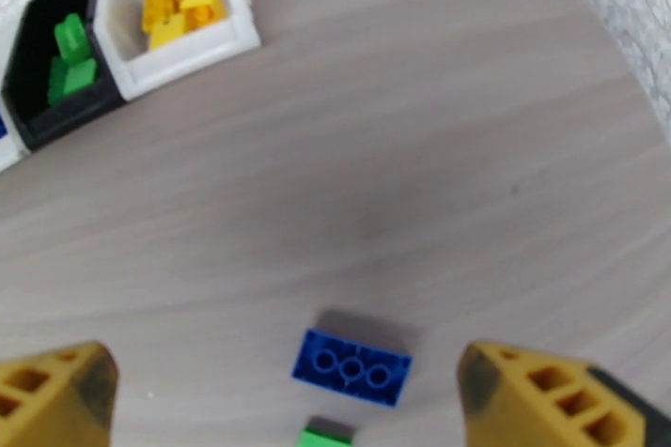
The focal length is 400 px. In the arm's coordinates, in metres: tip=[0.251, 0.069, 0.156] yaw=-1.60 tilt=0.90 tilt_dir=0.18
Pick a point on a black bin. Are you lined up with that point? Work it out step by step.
Black bin: pixel (40, 124)
Spot straight below the gripper: (352, 350)
Error right in the picture ≈ -0.262 m
Error up in the picture ≈ 0.172 m
Picture right, in the arm's axes = (cos(yaw), sin(yaw)) = (cos(-1.60), sin(-1.60)) = (-0.029, -1.000)
Picture up, in the arm's axes = (-sin(yaw), cos(yaw)) = (1.000, -0.029)
Move = error right · picture right + error up · picture up = -0.262 · (-0.029, -1.000) + 0.172 · (1.000, -0.029) = (0.180, 0.257) m
Target = tip + move = (0.251, 0.069) + (0.180, 0.257) = (0.431, 0.326) m
Length of the move = √(0.180² + 0.257²) = 0.314 m
Lined up (within 0.02 m)? 0.314 ≥ 0.02, so no
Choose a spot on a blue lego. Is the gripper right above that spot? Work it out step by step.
Blue lego: pixel (348, 367)
Spot straight below the gripper: (352, 350)
Error right in the picture ≈ -0.003 m
Error up in the picture ≈ -0.010 m
Picture right, in the arm's axes = (cos(yaw), sin(yaw)) = (cos(-1.60), sin(-1.60)) = (-0.029, -1.000)
Picture up, in the arm's axes = (-sin(yaw), cos(yaw)) = (1.000, -0.029)
Move = error right · picture right + error up · picture up = -0.003 · (-0.029, -1.000) + (-0.010) · (1.000, -0.029) = (-0.010, 0.003) m
Target = tip + move = (0.251, 0.069) + (-0.010, 0.003) = (0.241, 0.072) m
Length of the move = √((-0.010)² + 0.003²) = 0.010 m
Lined up (within 0.02 m)? 0.010 < 0.02, so yes
